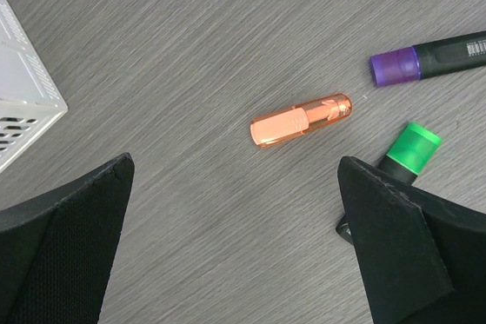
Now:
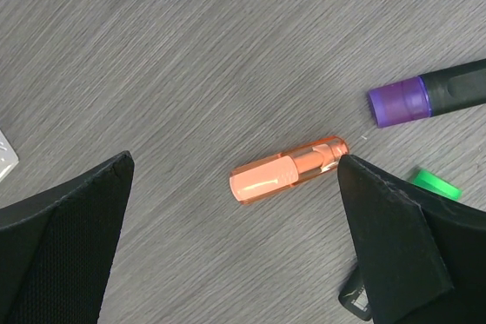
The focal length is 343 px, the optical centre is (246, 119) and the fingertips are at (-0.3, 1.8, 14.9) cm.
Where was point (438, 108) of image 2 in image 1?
[426, 72]
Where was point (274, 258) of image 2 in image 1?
[283, 196]
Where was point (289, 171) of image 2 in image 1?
[301, 120]
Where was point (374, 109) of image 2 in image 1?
[374, 73]
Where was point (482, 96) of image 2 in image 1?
[463, 64]
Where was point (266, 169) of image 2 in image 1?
[282, 119]
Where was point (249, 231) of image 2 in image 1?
[264, 173]
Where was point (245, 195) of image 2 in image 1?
[263, 140]
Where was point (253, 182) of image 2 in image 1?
[270, 130]
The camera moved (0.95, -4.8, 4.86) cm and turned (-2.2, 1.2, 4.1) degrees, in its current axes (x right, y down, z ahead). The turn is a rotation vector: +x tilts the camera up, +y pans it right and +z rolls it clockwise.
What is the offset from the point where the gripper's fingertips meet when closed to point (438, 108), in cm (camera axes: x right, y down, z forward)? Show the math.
Same point in image 1: (426, 72)
Lens distortion: small
With the camera's turn undone = (426, 72) rotated by (2.2, -1.2, -4.1) degrees = (414, 47)
Parallax in y = 47 − 108 = -61 px
Pixels from centre = 47 − 119 = -72 px
Depth = (focal length × move down − pixels from centre × move ahead) ÷ parallax = (343 × (-4.8) − (-72) × 4.86) ÷ (-61) = (-1646.4 − (-349.92)) ÷ (-61) = -1296.48 ÷ (-61) = 21.3 cm
Right of the camera ≈ 12.1 cm
Down from the camera ≈ -0.7 cm
From the fingertips = (right, down, depth) − fingertips = (12.1, -0.7, 21.3) − (-0.3, 1.8, 14.9) = (12.4, -2.5, 6.4) cm
Between the fingers? no
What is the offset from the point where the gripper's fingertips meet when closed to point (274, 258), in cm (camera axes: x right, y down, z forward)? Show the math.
Same point in image 1: (283, 196)
Lens distortion: small
With the camera's turn undone = (283, 196) rotated by (2.2, -1.2, -4.1) degrees = (280, 180)
Parallax in y = 180 − 258 = -78 px
Pixels from centre = 180 − 119 = 61 px
Depth = (focal length × move down − pixels from centre × move ahead) ÷ parallax = (343 × (-4.8) − 61 × 4.86) ÷ (-78) = (-1646.4 − 296.46) ÷ (-78) = -1942.86 ÷ (-78) = 24.9 cm
Right of the camera = (x − centre x) × depth ÷ focal length = (274 − 246) × 24.9 ÷ 343 = 2.0 cm
Down from the camera = (y − centre y) × depth ÷ focal length = (258 − 119) × 24.9 ÷ 343 = 10.1 cm
From the fingertips = (right, down, depth) − fingertips = (2.0, 10.1, 24.9) − (-0.3, 1.8, 14.9) = (2.3, 8.3, 10.0) cm
Between the fingers? no
